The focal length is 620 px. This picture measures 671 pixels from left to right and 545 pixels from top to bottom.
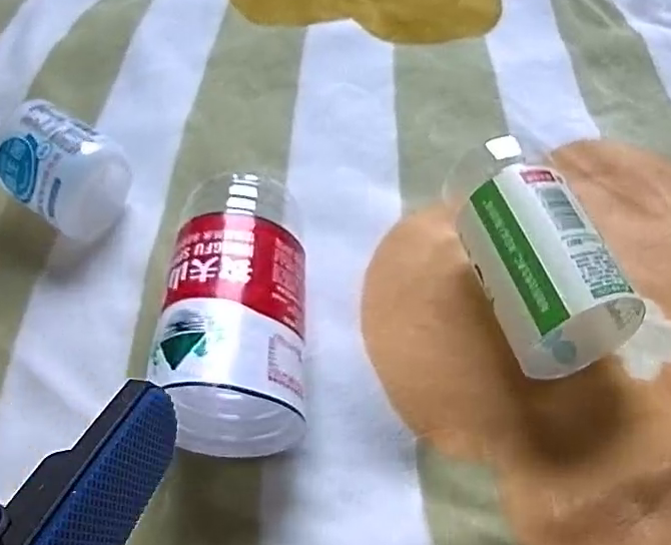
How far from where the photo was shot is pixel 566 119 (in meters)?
0.395

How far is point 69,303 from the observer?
31.8 cm

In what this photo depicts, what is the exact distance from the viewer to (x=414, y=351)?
0.291m

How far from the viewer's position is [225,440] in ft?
0.811

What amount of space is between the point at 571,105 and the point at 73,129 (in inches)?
13.07

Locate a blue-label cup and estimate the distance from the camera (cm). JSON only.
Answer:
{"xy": [59, 168], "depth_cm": 31.3}

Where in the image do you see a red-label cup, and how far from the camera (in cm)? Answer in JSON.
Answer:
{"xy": [235, 315], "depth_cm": 23.9}

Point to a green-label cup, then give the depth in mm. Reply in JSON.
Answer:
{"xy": [545, 265], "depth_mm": 251}

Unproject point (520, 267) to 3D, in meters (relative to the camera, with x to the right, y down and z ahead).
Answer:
(0.079, -0.001, 0.259)

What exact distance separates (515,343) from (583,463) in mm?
64

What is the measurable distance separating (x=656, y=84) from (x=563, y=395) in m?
0.283

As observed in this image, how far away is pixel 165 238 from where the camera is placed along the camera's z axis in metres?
0.344

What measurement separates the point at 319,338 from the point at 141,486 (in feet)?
0.637

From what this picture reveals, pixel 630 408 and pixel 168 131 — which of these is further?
pixel 168 131

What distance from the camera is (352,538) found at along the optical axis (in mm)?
234

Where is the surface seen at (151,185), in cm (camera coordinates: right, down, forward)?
(-11.5, -5.1, 36.9)

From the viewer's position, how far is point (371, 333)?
0.298 meters

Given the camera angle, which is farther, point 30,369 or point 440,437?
point 30,369

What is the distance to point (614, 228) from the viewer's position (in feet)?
1.095
